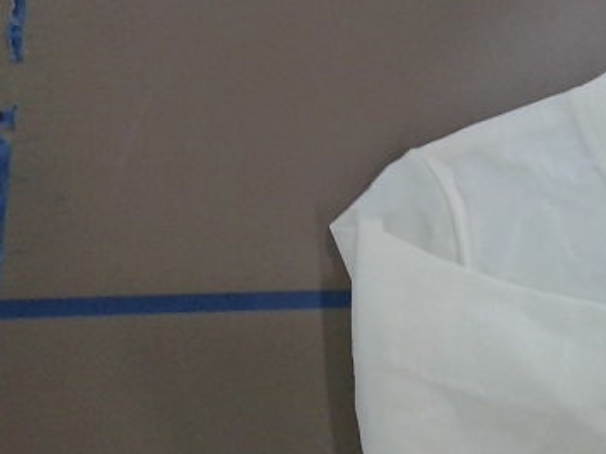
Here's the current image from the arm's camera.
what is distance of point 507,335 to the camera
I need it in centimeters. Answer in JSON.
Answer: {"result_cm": 41.2}
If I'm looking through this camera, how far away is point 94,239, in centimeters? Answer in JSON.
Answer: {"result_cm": 44.4}
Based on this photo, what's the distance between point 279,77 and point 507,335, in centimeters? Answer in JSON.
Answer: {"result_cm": 20.1}
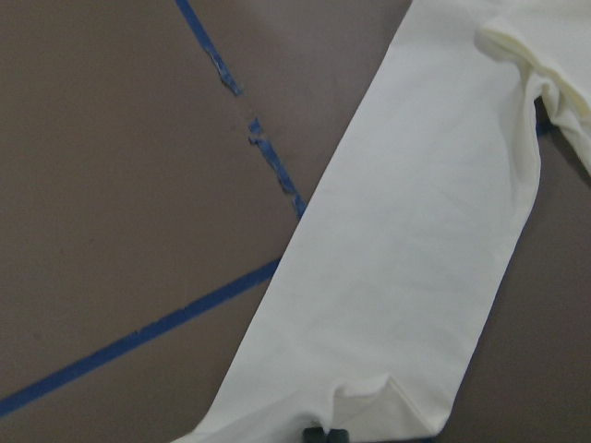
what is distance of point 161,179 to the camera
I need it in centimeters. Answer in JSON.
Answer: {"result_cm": 32.9}
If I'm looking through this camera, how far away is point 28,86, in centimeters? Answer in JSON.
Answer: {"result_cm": 37.3}
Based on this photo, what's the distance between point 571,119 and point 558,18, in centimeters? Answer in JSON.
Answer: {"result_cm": 10.7}
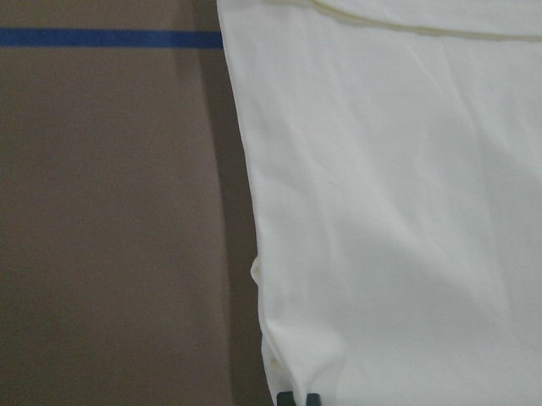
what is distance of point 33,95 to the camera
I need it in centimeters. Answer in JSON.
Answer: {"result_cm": 18.4}
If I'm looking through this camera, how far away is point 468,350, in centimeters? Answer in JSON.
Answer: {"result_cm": 18.7}
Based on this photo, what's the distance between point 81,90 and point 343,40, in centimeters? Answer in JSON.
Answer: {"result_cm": 14.1}
